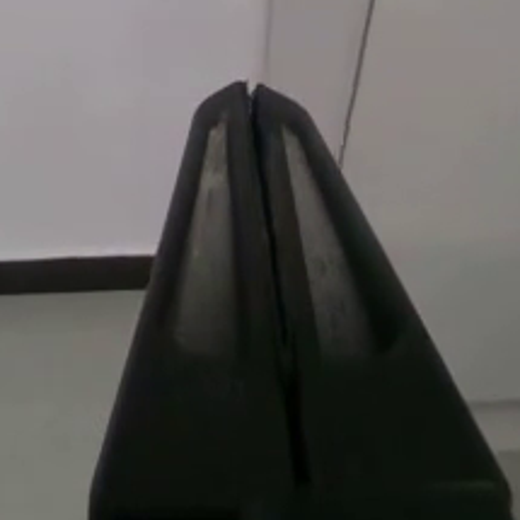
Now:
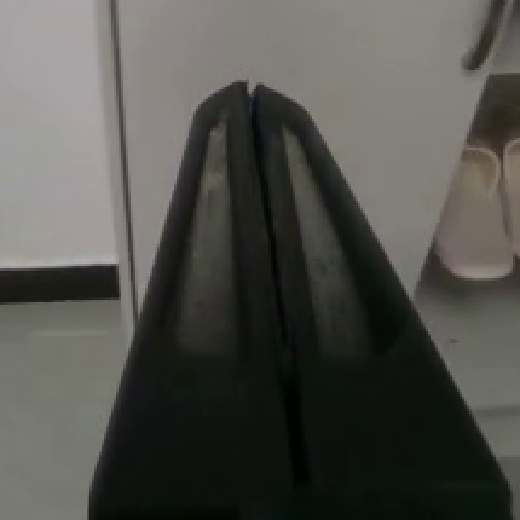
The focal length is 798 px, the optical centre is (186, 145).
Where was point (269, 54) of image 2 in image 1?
[513, 36]
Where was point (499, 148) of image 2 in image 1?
out of view
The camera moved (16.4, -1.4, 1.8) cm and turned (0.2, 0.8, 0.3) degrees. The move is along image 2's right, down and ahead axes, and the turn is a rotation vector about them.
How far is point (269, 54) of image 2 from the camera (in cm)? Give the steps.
In image 1: (513, 36)
Lens distortion: small
Corrected for the turn = (513, 36) rotated by (-0.2, -0.8, -0.3) degrees = (499, 38)
Shift in x = 499 − 269 = 230 px
Pixels from centre = 499 − 186 = 313 px
Depth = (focal length × move right − pixels from centre × move ahead) / shift = (798 × 16.4 − 313 × 1.8) / 230 = (13087.2 − 563.4) / 230 = 12523.8 / 230 = 54.5 cm
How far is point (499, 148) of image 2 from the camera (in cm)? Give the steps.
In image 1: out of view, so can't triangulate
Depth ≈ 90.2 cm
